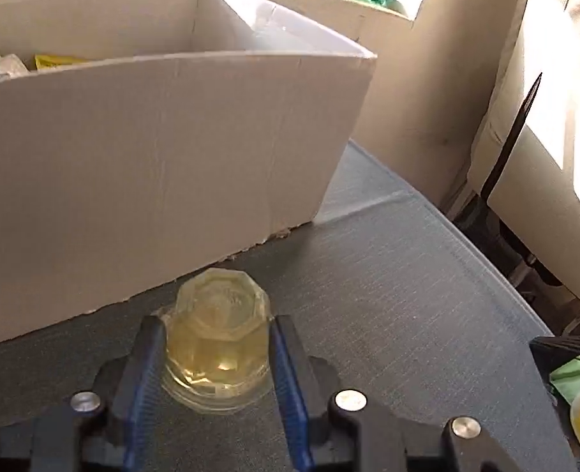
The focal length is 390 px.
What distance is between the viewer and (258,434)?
0.504 feet

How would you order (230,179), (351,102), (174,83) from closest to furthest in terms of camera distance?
(174,83) → (230,179) → (351,102)

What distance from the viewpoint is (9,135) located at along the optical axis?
0.085 m

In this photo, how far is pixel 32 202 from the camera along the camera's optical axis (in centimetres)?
10.4

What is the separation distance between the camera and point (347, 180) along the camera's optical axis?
32.9cm

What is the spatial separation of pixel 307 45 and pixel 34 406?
0.245 meters

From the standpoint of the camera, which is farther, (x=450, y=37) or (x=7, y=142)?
(x=450, y=37)

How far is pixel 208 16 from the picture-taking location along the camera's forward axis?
29.2 centimetres

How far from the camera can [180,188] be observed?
15.2cm

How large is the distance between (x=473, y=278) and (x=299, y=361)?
0.790 ft

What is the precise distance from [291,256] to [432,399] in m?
0.120

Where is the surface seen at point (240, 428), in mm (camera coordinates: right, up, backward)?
(-18, -83, -153)

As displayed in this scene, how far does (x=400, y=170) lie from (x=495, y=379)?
30.25 inches

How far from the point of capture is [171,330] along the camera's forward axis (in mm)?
108

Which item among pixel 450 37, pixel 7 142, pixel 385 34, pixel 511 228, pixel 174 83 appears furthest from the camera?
pixel 511 228

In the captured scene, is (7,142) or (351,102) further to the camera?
(351,102)

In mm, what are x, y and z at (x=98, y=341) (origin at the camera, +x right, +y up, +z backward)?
(-85, -49, -158)

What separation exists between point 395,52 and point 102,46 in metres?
0.519

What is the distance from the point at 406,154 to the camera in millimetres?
897

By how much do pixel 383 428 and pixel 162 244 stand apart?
12.9 centimetres

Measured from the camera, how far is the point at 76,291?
14.9cm

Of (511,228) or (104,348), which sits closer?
(104,348)

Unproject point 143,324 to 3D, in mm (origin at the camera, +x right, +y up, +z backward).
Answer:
(-40, -25, -103)
